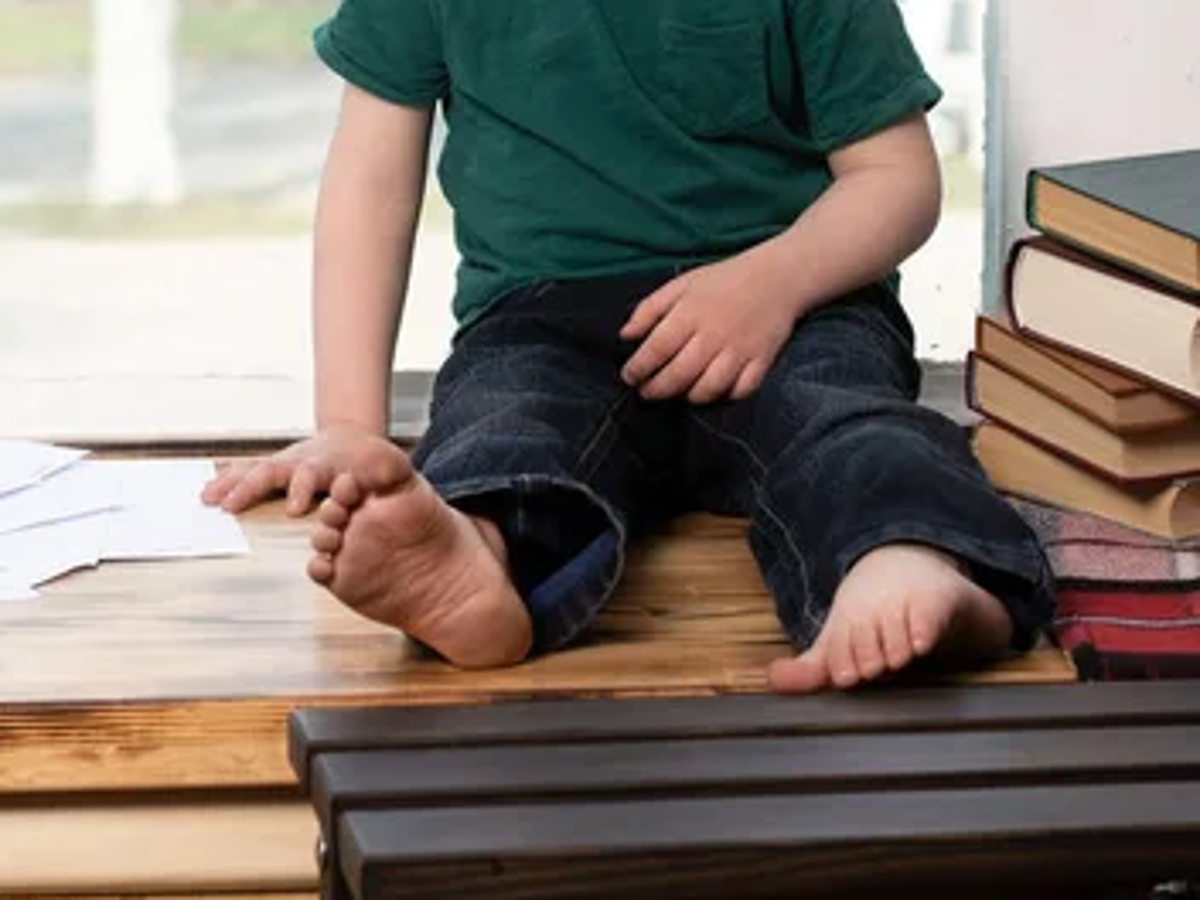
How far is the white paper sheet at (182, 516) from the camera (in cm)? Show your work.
Edge pixels: (102, 545), (248, 544)
True span ≈ 5.9 cm
Span in the image = √((248 - 102)² + (545 - 544)²) = 146 px
Focal length ≈ 4980 px
Depth = focal length × true span / span in the image = 4980 × 5.9 / 146 = 201.2 cm
